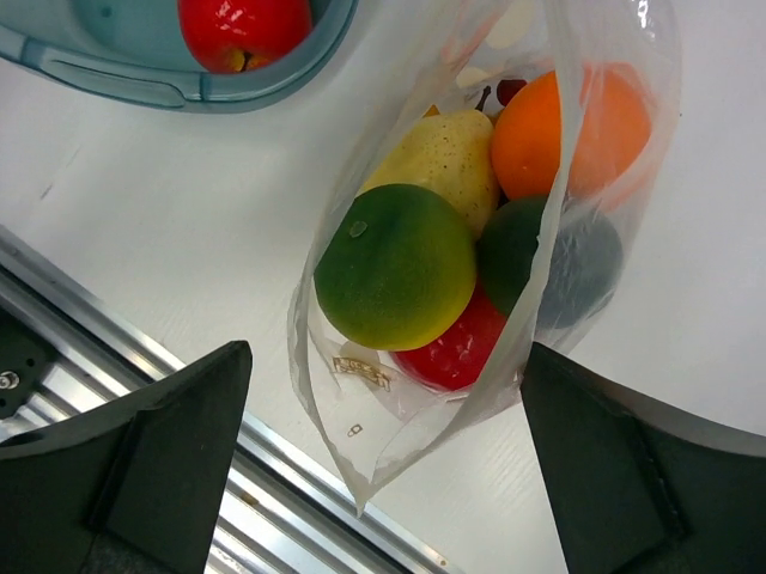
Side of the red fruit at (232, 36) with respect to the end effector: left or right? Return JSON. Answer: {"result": "left"}
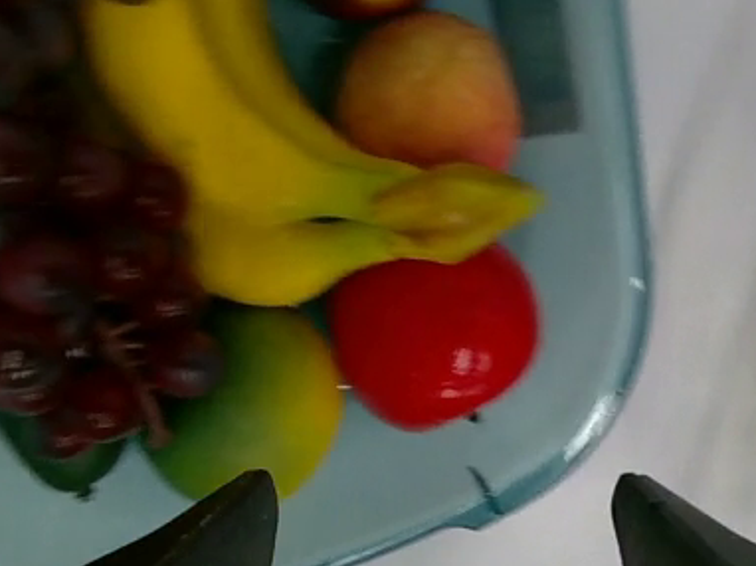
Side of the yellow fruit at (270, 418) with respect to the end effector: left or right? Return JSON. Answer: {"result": "left"}
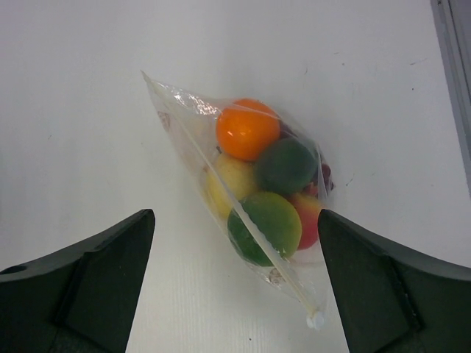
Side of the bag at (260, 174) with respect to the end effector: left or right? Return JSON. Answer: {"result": "right"}
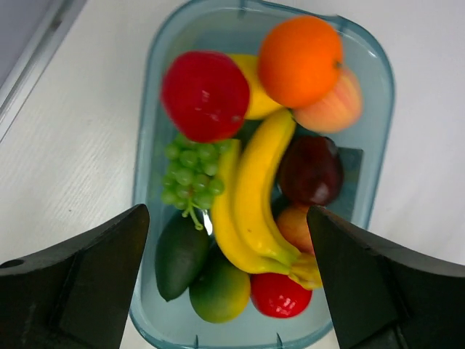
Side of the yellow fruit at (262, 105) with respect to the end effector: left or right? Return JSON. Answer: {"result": "right"}
